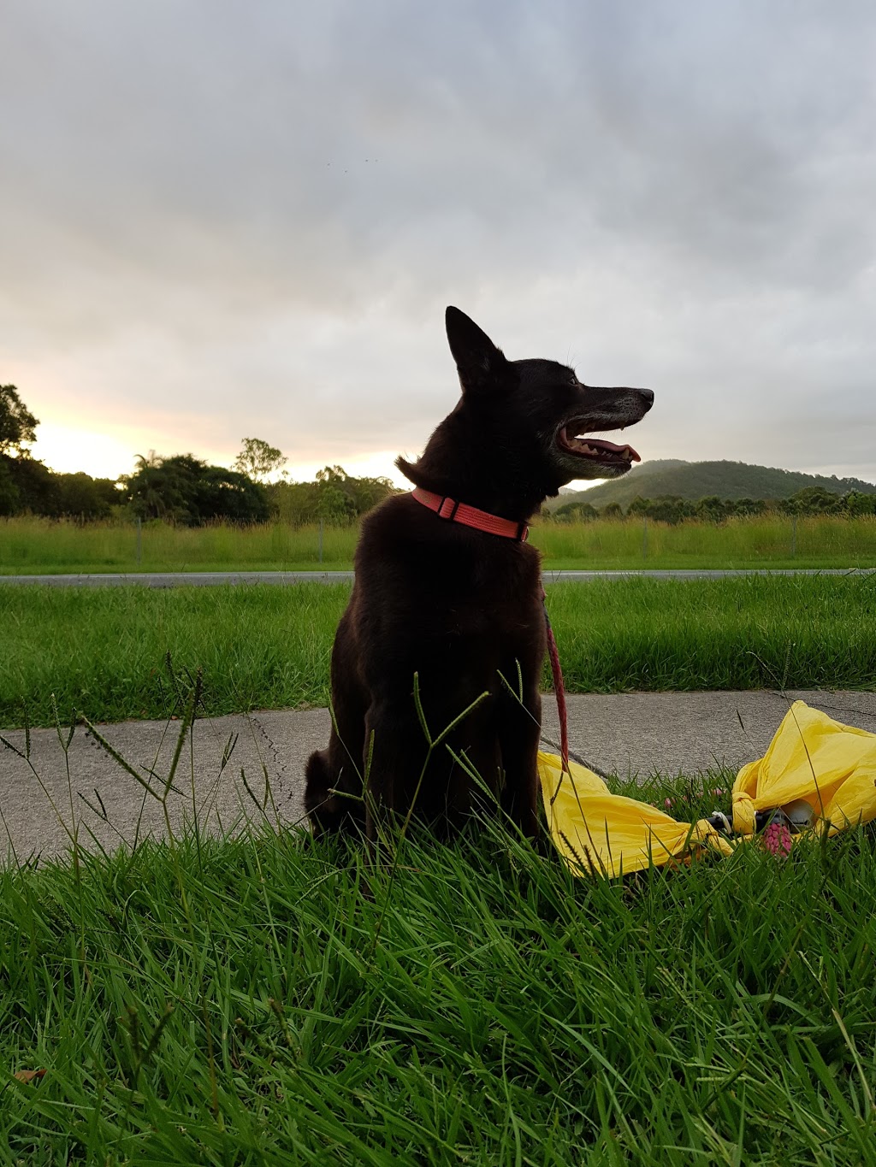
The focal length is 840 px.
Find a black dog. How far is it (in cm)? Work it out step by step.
Pixel: (459, 598)
Edges: (370, 836), (539, 364)
Span in the image = √((539 − 370)² + (836 − 364)²) = 501 px
Real span ≈ 63.0 cm
Distance from the camera = focal length × real span / span in the image = 840 × 63.0 / 501 = 105.6 cm
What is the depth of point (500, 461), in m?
1.133
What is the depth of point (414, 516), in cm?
107.8
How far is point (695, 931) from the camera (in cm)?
79.4
